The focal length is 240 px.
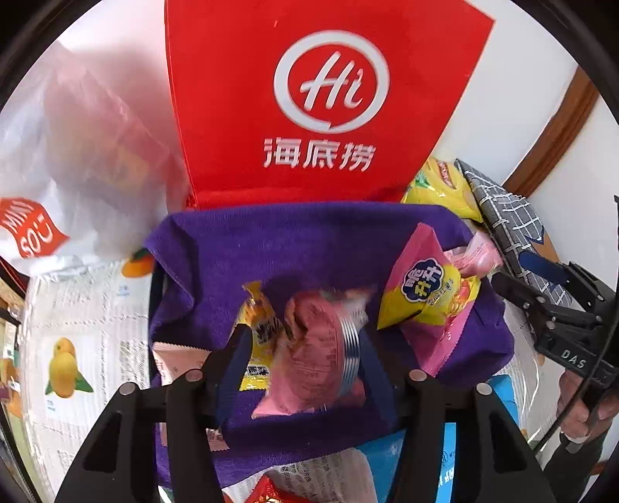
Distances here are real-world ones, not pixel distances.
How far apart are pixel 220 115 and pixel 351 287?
7.21 inches

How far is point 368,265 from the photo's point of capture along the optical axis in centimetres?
23.4

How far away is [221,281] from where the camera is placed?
0.203 meters

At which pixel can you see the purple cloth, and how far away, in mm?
(310, 236), 237 mm

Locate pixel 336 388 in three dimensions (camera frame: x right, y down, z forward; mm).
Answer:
(17, 66, 119)

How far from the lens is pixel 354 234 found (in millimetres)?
247

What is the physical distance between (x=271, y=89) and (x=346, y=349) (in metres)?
0.168

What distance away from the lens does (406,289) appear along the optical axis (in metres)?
0.179

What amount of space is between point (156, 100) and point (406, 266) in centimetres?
30.1

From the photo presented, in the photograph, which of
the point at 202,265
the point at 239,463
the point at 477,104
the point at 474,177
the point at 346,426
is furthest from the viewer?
the point at 474,177

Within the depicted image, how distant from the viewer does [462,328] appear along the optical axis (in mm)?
181

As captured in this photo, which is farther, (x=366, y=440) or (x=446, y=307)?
(x=446, y=307)

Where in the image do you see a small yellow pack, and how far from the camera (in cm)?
[259,321], 13.4 cm

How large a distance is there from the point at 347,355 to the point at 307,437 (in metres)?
0.085

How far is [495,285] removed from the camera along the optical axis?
0.464 feet

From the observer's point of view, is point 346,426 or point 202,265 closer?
point 346,426

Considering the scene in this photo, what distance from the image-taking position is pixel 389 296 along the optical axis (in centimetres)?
19.1

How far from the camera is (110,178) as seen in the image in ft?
0.419

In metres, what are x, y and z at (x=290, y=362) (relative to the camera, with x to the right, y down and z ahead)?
(-0.009, 0.055, 0.132)

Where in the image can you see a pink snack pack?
(310, 360)
